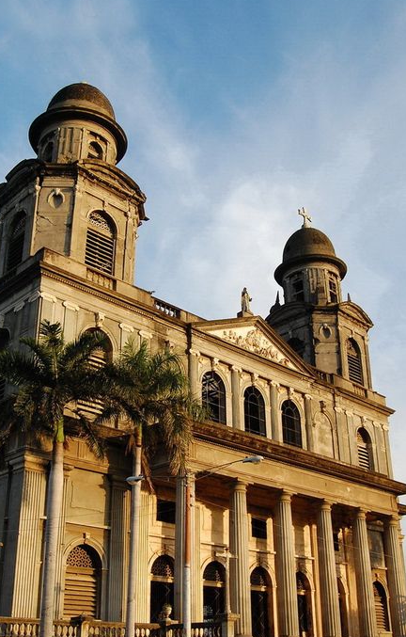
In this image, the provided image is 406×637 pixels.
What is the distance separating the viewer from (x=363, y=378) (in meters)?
45.6

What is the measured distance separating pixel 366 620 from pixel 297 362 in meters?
12.4

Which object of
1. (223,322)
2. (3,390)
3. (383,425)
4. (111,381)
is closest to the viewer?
(111,381)

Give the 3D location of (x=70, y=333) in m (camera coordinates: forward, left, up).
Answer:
(29.72, 5.02, -0.57)

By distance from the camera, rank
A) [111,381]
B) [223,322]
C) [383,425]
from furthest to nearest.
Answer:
[383,425] > [223,322] > [111,381]

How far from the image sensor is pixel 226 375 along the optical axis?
116ft

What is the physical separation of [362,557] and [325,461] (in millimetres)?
4707

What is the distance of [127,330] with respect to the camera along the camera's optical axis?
31.8m

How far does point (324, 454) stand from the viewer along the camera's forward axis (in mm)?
39223

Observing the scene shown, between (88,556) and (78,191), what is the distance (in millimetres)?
15161

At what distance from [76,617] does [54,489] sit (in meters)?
4.17

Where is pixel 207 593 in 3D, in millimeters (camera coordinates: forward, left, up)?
(31325, -170, -11027)

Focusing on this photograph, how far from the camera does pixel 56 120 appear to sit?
37027 millimetres

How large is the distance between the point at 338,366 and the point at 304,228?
10.5m

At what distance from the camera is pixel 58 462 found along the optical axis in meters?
23.0

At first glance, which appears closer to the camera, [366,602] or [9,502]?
[9,502]

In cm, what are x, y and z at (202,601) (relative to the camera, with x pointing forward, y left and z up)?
(3021, 2, -1097)

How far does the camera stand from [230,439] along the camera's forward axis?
30.2m

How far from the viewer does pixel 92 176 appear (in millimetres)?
34257

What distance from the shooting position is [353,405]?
140 ft

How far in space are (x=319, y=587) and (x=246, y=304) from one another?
44.0 ft

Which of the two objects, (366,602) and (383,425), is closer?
(366,602)

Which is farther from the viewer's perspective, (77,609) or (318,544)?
(318,544)
